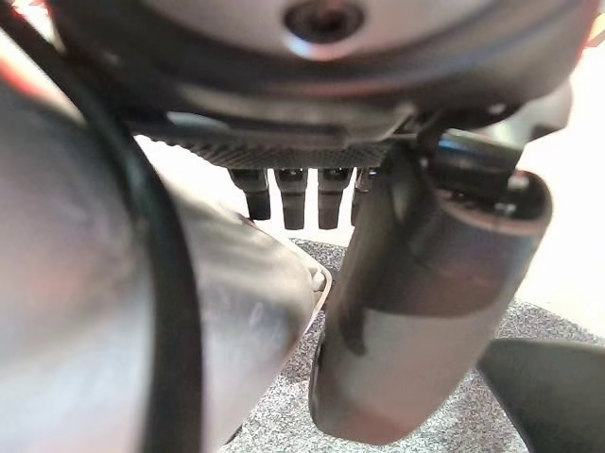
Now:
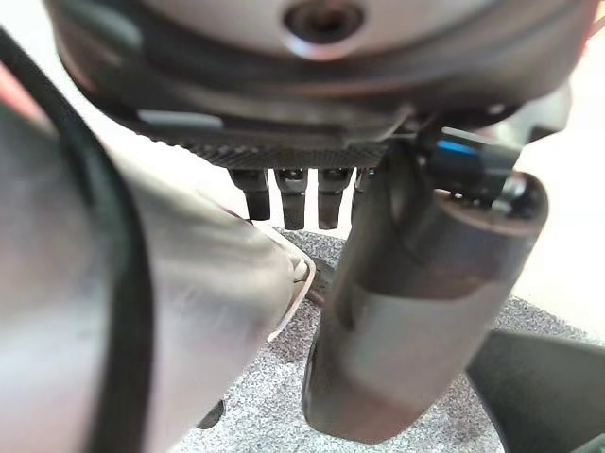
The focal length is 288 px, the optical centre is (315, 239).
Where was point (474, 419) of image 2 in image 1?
[498, 433]
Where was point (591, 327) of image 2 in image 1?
out of view
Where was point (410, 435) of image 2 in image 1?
[432, 451]
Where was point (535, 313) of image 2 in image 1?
[556, 322]
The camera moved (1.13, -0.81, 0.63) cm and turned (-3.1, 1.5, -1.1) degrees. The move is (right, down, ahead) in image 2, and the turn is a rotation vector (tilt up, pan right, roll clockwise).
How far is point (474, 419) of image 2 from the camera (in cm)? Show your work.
Match in image 1: (498, 433)
Lens distortion: small
Without the rotation = (498, 433) rotated by (3.1, -1.5, 1.1) degrees = (478, 412)
Parallax in y = 412 - 419 = -7 px, too small to triangulate
Depth ~ 50.7 cm
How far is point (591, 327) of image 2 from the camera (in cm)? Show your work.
Match in image 1: out of view, so can't triangulate
Depth ~ 55.1 cm
